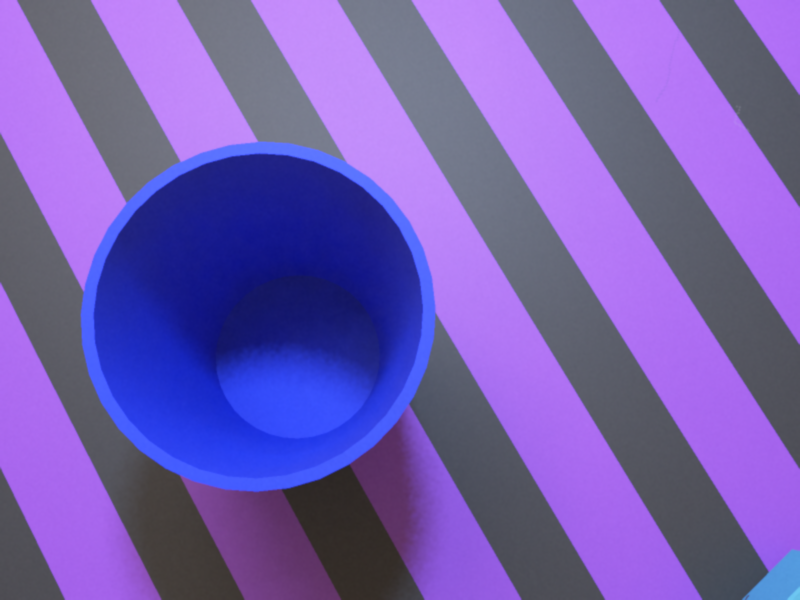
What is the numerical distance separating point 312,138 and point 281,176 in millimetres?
87

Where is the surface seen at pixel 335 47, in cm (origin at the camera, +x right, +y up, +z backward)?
(-2.3, 9.0, -34.1)

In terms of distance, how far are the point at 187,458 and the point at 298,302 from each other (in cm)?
9.8

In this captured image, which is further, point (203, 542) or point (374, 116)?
point (374, 116)

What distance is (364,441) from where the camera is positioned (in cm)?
22.7

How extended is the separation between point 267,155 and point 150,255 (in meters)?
0.044

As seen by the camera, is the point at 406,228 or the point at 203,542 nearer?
the point at 406,228

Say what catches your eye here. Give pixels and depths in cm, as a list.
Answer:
- cup (258, 316): 31.9 cm

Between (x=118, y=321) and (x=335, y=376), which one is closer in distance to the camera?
(x=118, y=321)

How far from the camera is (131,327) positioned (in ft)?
0.833

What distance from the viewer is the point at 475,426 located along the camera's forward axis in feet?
1.037

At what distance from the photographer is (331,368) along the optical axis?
1.037 ft

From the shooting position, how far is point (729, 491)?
1.023ft

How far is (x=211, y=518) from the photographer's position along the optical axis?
0.311 metres

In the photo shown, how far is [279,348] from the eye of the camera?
317 millimetres

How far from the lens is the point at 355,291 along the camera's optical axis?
31.4cm

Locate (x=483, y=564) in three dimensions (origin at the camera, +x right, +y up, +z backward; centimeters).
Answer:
(2.7, -8.5, -30.8)

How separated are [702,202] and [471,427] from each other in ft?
0.364
